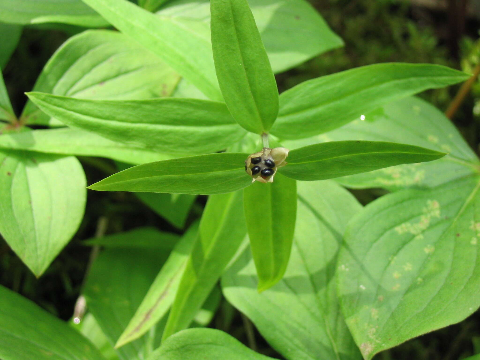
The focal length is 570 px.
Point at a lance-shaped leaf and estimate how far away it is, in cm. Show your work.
Position in the image: (148, 121)
Edges: (28, 94), (243, 133)
Apparent size = √((243 − 28)² + (133 − 94)²) = 219 px
Real size ≈ 3.9 cm
Distance = focal length × real size ÷ apparent size = 570 × 3.9 ÷ 219 = 10.2 cm
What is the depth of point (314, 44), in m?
0.142
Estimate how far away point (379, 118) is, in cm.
13.7
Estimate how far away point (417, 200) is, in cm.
12.5
